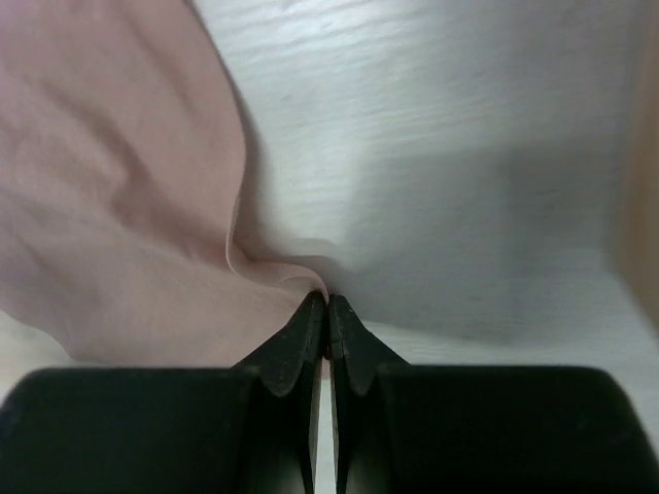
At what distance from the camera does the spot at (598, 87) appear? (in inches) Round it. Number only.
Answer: 4
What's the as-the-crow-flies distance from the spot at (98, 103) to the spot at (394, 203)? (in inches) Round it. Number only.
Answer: 4
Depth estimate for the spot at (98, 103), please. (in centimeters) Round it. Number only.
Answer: 13
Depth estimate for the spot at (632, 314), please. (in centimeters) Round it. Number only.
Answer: 12
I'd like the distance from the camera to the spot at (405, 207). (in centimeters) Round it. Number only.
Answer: 13
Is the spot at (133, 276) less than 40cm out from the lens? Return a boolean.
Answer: True
